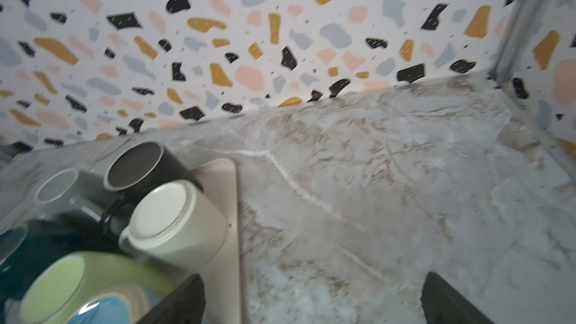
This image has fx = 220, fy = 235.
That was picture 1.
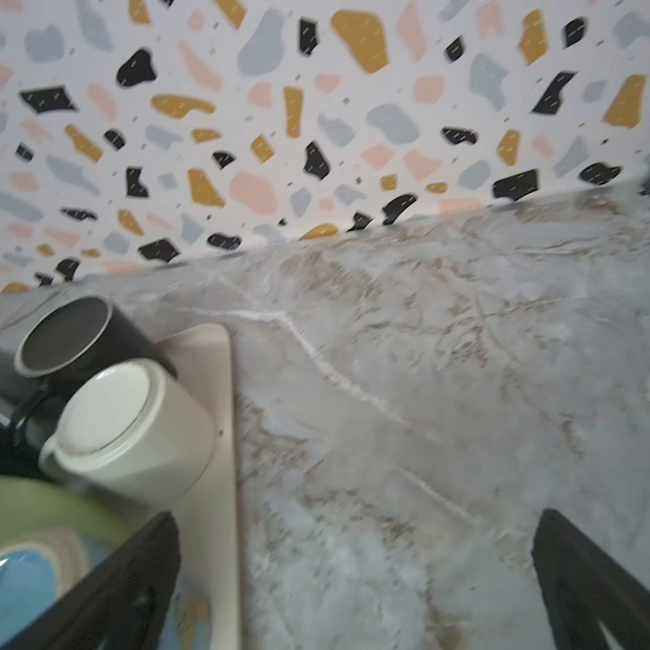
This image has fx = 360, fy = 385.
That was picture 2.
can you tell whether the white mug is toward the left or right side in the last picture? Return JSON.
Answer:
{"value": "left"}
